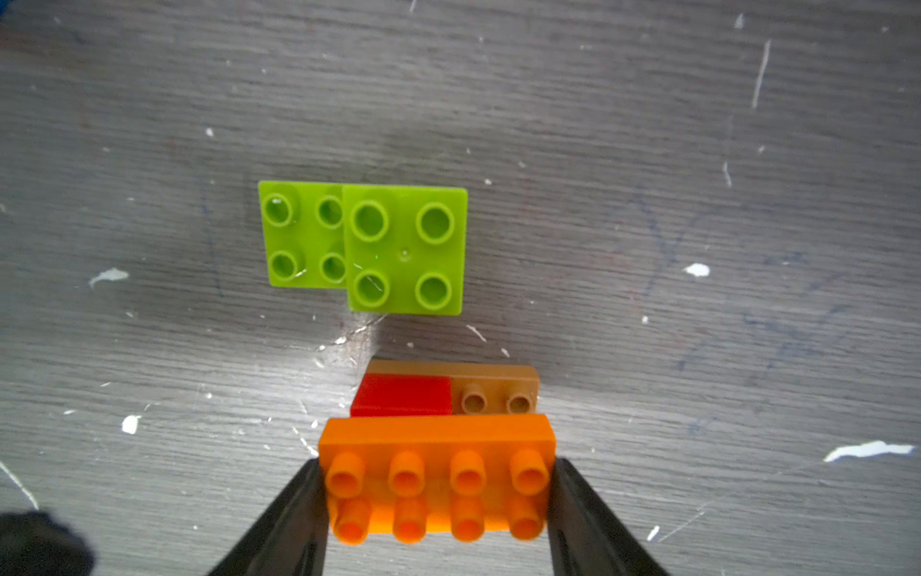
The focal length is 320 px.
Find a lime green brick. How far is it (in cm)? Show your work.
Location: (404, 224)
Opposite edges: (344, 247), (464, 252)
Apparent size = sqrt((464 - 344)^2 + (252 - 247)^2) = 120 px
Real size: about 3.0 cm
Distance from the camera = focal length * real size / apparent size = 320 * 3.0 / 120 = 8.0 cm
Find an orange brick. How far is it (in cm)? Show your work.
Location: (420, 474)
Opposite edges: (326, 481), (550, 477)
Apparent size = sqrt((550 - 326)^2 + (481 - 477)^2) = 224 px
Real size: about 5.6 cm
Distance from the camera = focal length * real size / apparent size = 320 * 5.6 / 224 = 8.0 cm
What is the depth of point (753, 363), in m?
0.116
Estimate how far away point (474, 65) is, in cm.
9.4
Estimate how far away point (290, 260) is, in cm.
9.8
